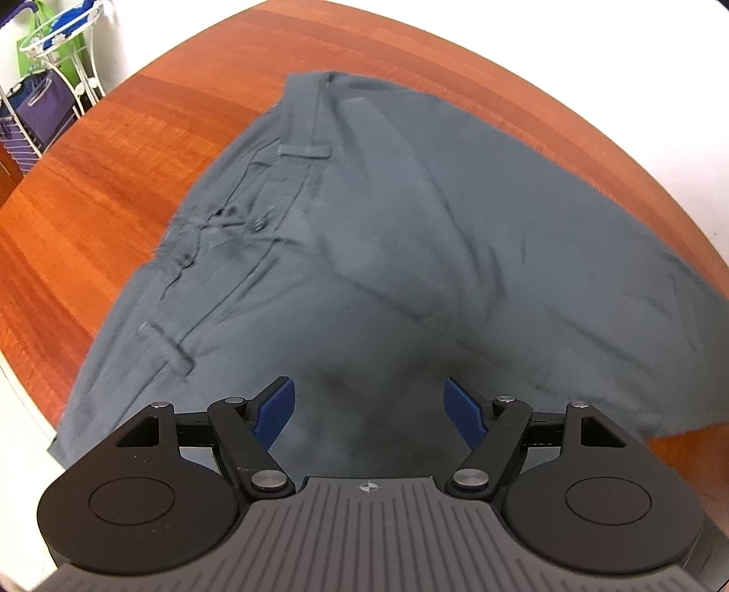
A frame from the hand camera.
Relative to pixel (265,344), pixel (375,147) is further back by 0.056 m.
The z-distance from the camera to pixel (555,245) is 0.284 m.
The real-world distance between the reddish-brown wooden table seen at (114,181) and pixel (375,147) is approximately 0.263 m.
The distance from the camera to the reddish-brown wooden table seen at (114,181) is 0.256 m.
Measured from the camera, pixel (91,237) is 0.234 m away.
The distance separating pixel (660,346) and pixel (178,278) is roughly 0.468 m.
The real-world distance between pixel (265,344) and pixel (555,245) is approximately 0.263 m.
